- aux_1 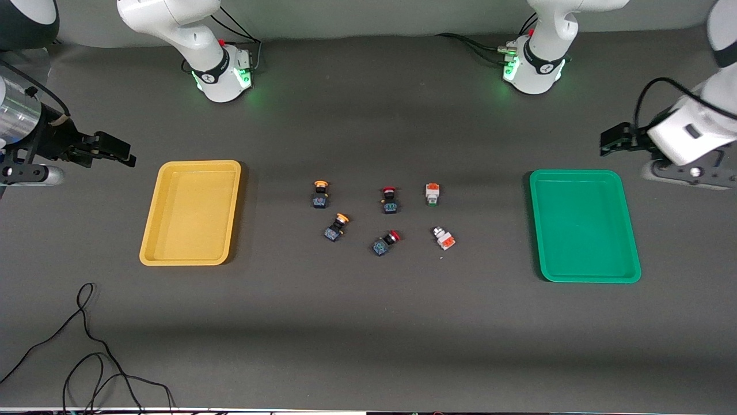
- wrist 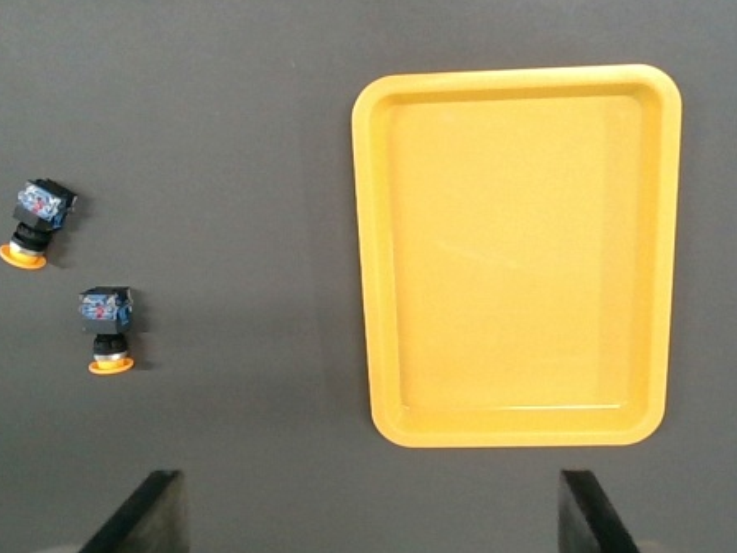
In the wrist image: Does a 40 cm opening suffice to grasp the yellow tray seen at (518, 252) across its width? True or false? true
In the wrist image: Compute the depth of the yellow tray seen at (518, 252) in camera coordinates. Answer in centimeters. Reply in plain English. Around 56.9 cm.
